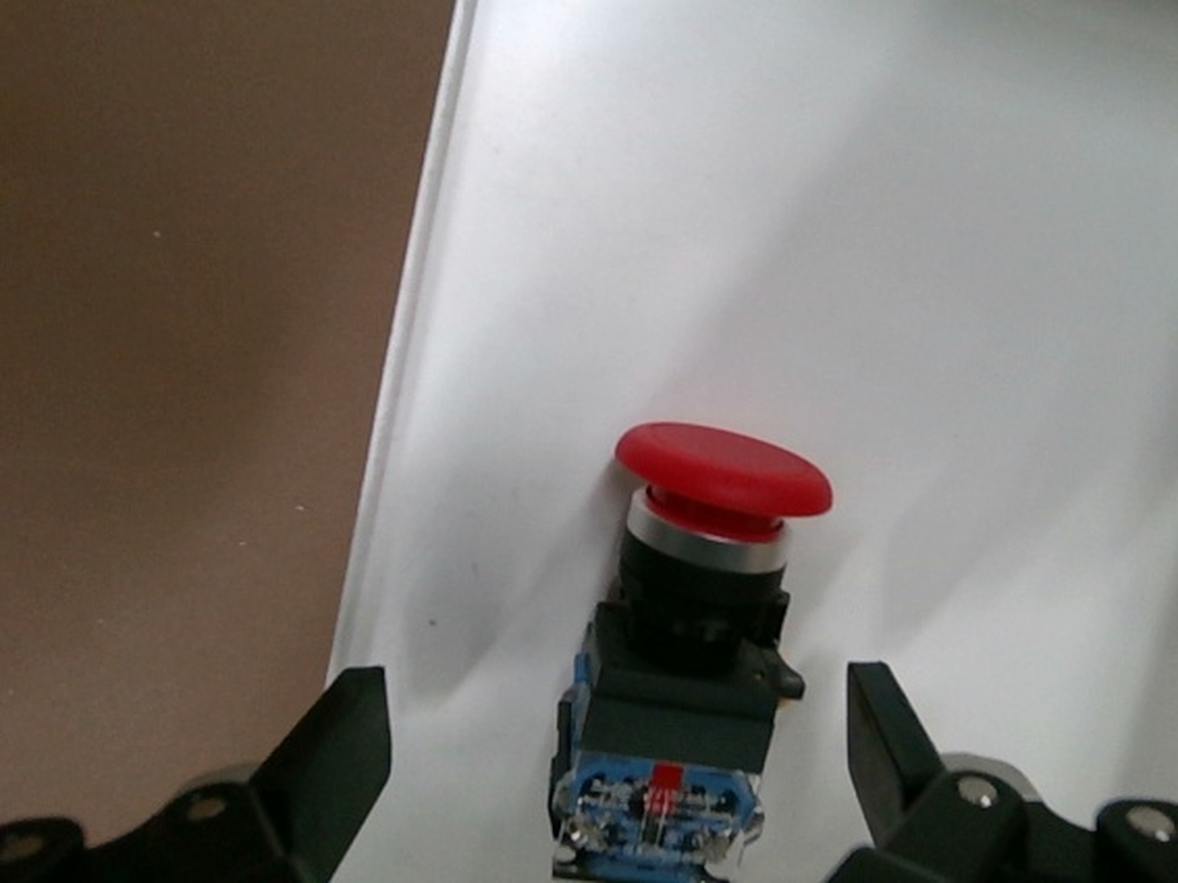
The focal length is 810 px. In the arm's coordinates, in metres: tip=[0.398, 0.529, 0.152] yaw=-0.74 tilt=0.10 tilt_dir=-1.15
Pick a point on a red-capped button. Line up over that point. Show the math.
Red-capped button: at (699, 663)
Going straight down, the gripper lands at: (616, 680)
Gap right in the picture: about 0.013 m
Gap up in the picture: about 0.016 m
Picture right, in the arm's axes = (cos(yaw), sin(yaw)) = (cos(-0.74), sin(-0.74)) = (0.738, -0.674)
Picture up, in the arm's axes = (-sin(yaw), cos(yaw)) = (0.674, 0.738)
Move = gap right * picture right + gap up * picture up = 0.013 * (0.738, -0.674) + 0.016 * (0.674, 0.738) = (0.020, 0.003) m
Goal = tip + move = (0.398, 0.529) + (0.020, 0.003) = (0.418, 0.532) m
Length of the move = sqrt(0.020^2 + 0.003^2) = 0.02022 m
Lined up before the move (within 0.02 m)? 0.02022 >= 0.02, so no
